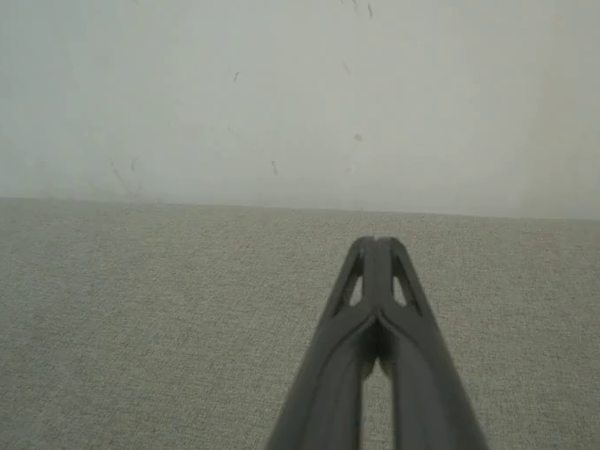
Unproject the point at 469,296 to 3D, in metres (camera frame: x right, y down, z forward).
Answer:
(0.129, 0.056, 0.322)

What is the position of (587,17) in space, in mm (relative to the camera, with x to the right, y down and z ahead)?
(295, -215, 391)

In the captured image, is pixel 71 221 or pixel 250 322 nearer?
pixel 250 322

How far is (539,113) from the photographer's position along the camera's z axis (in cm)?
46.1

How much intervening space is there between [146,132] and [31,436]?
466mm

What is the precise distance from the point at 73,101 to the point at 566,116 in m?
0.671

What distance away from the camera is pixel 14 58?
66.5 centimetres

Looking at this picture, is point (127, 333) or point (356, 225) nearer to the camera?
point (127, 333)

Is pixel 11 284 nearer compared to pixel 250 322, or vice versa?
pixel 250 322

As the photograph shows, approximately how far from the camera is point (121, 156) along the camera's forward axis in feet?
2.310

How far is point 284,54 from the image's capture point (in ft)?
1.732

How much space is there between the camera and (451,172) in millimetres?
538

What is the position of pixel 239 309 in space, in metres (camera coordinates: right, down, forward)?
(-0.044, 0.063, 0.341)

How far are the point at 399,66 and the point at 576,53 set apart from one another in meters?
0.196

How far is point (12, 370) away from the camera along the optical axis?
12.71 inches

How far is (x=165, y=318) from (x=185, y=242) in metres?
0.115

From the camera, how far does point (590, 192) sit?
48.9 cm

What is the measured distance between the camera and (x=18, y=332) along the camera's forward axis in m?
0.356

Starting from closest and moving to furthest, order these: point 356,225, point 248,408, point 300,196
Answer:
1. point 248,408
2. point 356,225
3. point 300,196

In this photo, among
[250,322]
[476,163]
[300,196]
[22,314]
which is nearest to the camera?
[250,322]

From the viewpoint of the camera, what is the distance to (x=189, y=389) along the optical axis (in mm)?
286

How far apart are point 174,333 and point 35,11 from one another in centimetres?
52.4

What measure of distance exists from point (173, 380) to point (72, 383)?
6.5 centimetres
